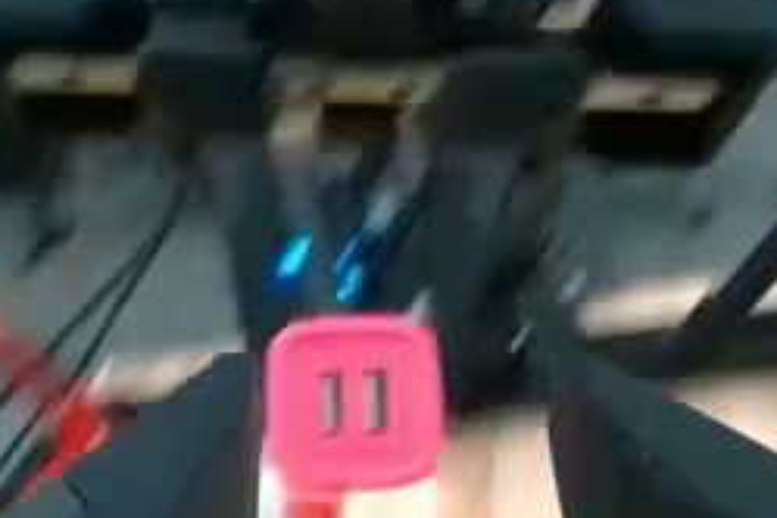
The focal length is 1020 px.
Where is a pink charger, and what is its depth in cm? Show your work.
Pixel: (351, 360)
Opposite edges: (347, 317), (360, 489)
Apparent size = √((360 − 347)² + (489 − 317)²) = 172 px
Actual size ≈ 3.3 cm
Distance = focal length × actual size / apparent size = 1020 × 3.3 / 172 = 19.6 cm
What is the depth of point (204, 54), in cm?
21.9
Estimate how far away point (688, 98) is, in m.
0.243
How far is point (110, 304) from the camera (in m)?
4.135
